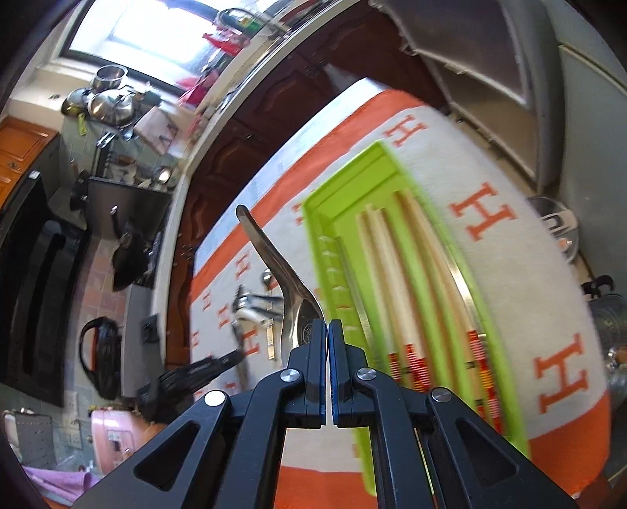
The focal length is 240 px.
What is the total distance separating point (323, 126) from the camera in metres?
0.38

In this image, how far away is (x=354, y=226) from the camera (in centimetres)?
26.2

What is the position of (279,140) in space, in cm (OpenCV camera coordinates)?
(-19.1, -54.0, 89.9)

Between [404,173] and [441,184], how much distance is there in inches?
1.98

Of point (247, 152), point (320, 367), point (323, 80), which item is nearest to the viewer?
point (320, 367)

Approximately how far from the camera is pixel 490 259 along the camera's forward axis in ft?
0.52

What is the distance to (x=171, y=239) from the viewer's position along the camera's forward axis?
71.4cm

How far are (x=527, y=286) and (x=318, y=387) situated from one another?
164 mm

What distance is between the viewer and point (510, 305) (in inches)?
5.41

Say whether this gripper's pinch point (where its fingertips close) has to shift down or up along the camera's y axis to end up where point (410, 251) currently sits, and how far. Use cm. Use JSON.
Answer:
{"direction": "up", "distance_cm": 5.2}

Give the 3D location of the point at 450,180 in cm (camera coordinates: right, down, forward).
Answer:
(11.9, -8.4, 19.5)

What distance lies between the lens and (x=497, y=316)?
0.14 metres

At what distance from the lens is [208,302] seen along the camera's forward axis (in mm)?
501

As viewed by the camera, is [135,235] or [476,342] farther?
[135,235]

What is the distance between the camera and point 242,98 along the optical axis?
0.69 meters

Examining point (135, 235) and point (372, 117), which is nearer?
point (372, 117)

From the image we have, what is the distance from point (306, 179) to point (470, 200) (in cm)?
24.6

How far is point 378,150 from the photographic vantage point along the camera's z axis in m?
0.22

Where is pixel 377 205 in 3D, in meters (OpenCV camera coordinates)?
(0.056, -0.067, 0.246)

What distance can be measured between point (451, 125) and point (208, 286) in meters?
0.56

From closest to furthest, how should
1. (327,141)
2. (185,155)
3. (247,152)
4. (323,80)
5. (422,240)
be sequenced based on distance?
(422,240), (327,141), (323,80), (247,152), (185,155)

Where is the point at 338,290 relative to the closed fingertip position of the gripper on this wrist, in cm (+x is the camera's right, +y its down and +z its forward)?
(1.2, -1.7, 9.3)

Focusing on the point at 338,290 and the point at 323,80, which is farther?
the point at 323,80

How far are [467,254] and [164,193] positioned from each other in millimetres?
1132

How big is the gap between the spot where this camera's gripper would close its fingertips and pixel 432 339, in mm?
96

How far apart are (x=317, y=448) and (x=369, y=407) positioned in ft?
0.70

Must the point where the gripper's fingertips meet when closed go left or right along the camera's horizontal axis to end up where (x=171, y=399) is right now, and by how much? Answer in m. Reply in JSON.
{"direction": "left", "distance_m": 0.171}
